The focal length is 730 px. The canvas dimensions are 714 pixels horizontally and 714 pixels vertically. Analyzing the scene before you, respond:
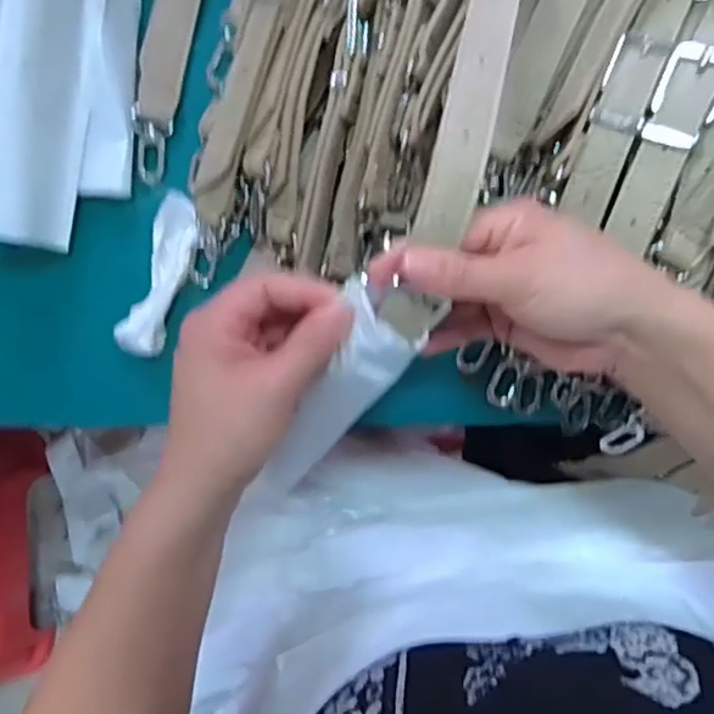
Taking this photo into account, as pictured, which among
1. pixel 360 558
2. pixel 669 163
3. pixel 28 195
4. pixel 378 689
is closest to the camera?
pixel 378 689

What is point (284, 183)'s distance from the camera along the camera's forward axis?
40.7cm

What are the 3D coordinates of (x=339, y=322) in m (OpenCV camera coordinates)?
(-0.008, -0.016, 0.341)

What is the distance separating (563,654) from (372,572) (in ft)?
0.552

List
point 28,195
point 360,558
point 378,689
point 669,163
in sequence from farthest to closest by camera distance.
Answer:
point 360,558, point 28,195, point 669,163, point 378,689

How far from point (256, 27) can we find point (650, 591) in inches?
15.59

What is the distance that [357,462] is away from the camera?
0.559 metres

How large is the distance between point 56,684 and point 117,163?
0.955ft

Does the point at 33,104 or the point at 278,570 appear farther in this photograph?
the point at 278,570

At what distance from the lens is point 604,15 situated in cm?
39.2

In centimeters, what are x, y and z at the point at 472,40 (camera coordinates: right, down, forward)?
(5.4, -14.7, 33.8)

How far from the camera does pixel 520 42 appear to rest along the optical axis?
0.391 meters

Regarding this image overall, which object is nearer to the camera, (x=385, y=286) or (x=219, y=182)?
(x=385, y=286)

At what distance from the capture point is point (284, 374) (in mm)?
325

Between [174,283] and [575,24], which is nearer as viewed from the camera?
[575,24]

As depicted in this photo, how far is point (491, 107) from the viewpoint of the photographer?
12.77 inches

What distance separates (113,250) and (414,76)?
0.210 meters

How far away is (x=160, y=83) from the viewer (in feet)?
1.462

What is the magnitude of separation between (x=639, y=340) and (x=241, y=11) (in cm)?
28.5

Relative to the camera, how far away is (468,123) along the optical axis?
0.321 meters

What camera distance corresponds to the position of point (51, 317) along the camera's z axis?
45.8 cm

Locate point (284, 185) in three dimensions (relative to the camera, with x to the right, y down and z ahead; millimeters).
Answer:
(-41, -96, 408)

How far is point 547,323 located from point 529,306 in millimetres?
12
